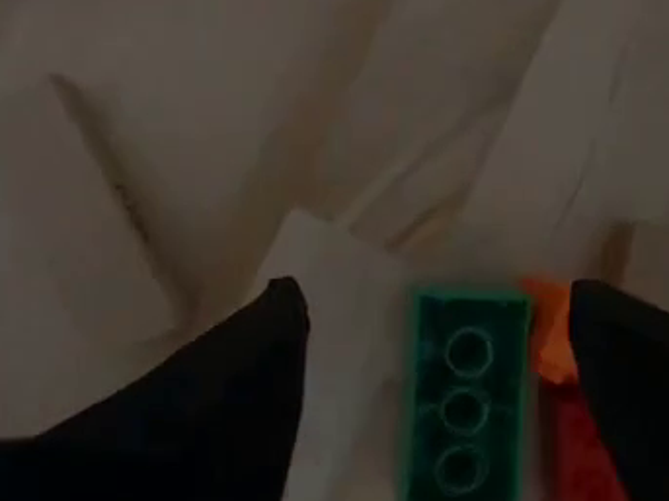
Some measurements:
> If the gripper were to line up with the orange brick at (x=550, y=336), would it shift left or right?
Right
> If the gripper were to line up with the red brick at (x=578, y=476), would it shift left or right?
Right
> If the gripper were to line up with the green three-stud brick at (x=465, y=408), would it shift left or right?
Right
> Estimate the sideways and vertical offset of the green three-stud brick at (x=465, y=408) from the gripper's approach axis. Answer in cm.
1.1 cm to the right / 5.8 cm down
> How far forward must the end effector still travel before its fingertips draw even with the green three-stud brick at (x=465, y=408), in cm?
4.6 cm
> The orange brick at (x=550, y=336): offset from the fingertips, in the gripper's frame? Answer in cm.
3.2 cm to the right / 3.4 cm down / 4.5 cm forward
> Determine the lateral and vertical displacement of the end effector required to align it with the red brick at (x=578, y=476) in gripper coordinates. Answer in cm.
4.2 cm to the right / 7.5 cm down
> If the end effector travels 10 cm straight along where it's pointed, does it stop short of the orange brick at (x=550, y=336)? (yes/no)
No
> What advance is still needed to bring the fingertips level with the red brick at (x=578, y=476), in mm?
39 mm
